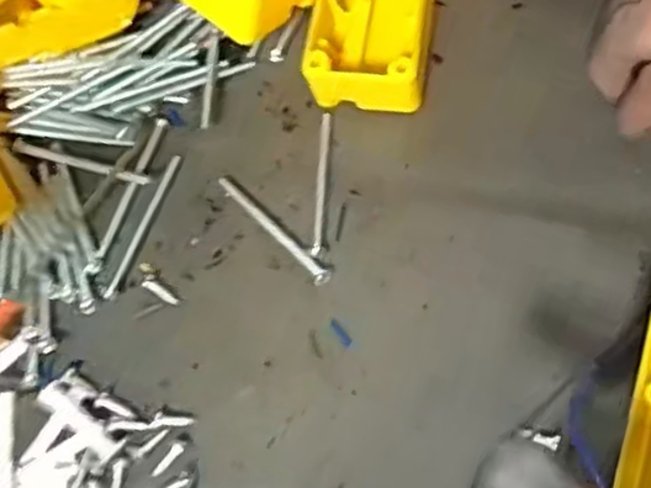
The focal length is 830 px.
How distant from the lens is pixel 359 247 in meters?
0.30

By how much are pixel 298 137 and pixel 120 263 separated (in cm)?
8.0

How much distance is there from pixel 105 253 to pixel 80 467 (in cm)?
7.3

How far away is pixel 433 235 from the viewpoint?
0.30 metres

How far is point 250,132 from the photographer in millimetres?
326

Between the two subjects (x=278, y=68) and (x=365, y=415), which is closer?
(x=365, y=415)

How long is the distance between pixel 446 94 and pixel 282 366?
120 mm

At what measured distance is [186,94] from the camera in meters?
0.33

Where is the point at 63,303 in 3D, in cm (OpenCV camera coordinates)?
(-9.2, 2.0, 31.4)

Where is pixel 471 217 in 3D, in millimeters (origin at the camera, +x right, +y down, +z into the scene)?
(54, -10, 301)

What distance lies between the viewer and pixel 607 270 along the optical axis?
0.946 ft

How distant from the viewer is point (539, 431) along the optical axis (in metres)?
0.28

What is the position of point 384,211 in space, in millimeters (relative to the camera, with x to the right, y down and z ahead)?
(22, -13, 308)

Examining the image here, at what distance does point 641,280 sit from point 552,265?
32 millimetres

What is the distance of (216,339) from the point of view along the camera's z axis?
305 millimetres

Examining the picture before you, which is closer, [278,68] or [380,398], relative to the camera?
[380,398]

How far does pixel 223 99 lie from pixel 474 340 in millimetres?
136

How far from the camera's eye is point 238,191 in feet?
1.04

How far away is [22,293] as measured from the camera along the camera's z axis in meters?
0.31

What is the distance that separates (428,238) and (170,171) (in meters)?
0.10
